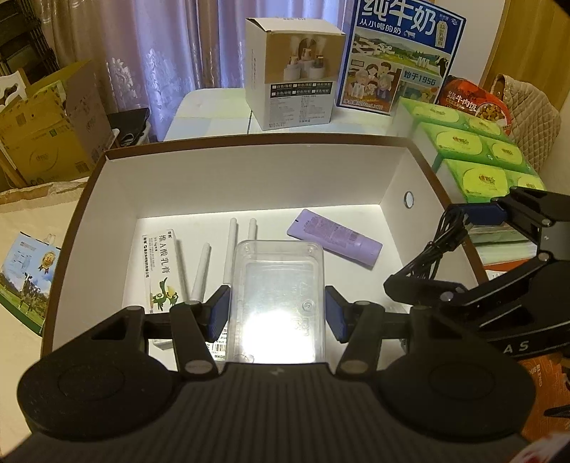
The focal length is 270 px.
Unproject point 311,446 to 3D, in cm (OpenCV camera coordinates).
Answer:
(0.6, 4.1, 3.6)

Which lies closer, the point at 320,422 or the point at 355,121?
the point at 320,422

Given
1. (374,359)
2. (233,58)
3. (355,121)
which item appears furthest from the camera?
(233,58)

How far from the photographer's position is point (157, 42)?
1.036 meters

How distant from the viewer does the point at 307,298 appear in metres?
0.140

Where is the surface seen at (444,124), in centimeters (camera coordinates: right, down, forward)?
(26.5, -16.2, 34.1)

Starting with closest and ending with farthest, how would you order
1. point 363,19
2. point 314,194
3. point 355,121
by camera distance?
point 314,194
point 363,19
point 355,121

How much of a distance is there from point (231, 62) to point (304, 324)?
4.569 ft

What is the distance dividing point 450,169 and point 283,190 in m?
0.215

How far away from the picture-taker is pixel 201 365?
6.1 cm

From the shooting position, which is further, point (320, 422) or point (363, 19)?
point (363, 19)

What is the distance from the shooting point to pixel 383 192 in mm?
335

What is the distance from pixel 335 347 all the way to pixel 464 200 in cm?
22.0

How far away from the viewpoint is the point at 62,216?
0.655m

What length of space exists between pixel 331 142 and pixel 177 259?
0.665 feet

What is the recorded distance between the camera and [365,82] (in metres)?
0.460

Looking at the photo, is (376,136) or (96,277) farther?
(376,136)

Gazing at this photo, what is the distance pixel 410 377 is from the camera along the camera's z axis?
0.168 ft

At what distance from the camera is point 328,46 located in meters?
0.340

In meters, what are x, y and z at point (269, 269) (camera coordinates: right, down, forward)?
(-0.005, 0.024, 0.150)

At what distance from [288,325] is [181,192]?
8.70 inches

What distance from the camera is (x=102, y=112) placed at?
86.4 centimetres

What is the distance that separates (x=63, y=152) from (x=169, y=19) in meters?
0.839
